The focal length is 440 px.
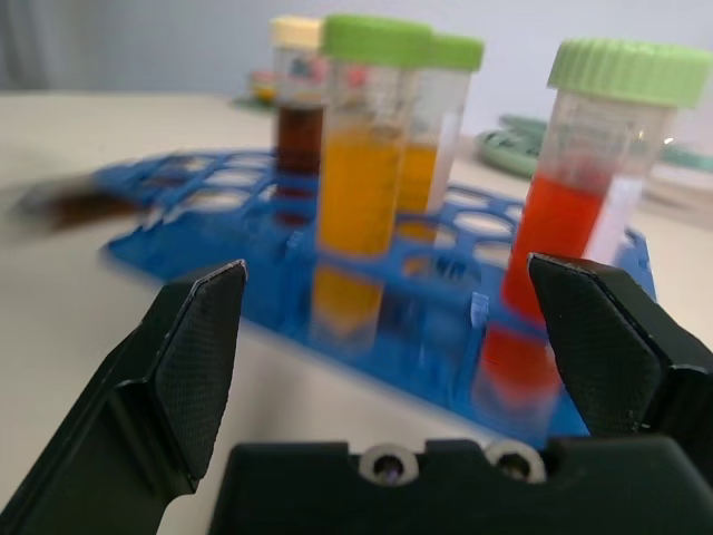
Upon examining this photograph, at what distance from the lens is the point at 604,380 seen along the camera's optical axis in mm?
74

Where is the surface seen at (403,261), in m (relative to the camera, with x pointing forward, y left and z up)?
(0.161, -0.019, 0.002)

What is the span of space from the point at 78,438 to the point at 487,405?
126 millimetres

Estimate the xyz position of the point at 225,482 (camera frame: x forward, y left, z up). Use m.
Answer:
(0.049, 0.014, -0.024)

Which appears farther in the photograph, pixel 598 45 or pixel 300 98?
pixel 300 98

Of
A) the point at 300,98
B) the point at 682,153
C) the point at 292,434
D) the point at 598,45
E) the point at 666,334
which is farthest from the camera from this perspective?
the point at 682,153

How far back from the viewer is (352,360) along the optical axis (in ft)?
0.548

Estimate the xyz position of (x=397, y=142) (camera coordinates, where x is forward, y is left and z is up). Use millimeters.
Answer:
(142, -15, 41)

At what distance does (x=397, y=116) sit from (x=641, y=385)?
0.101 metres

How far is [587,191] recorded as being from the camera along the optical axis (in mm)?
114

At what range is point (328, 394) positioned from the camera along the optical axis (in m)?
0.157

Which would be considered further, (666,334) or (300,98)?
(300,98)

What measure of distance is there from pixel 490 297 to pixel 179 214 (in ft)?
0.410

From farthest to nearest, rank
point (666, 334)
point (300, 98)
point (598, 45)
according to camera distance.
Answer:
point (300, 98)
point (598, 45)
point (666, 334)

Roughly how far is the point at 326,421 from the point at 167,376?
91 millimetres

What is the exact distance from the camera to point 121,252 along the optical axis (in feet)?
0.703

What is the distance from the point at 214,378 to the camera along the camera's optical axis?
3.14 inches

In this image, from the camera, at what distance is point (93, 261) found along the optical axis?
8.53 inches

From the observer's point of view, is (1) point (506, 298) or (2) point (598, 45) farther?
(1) point (506, 298)

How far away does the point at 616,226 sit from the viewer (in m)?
0.116

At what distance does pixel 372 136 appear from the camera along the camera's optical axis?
0.452 ft

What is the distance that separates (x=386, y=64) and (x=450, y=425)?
0.389 feet

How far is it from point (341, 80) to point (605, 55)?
70 millimetres
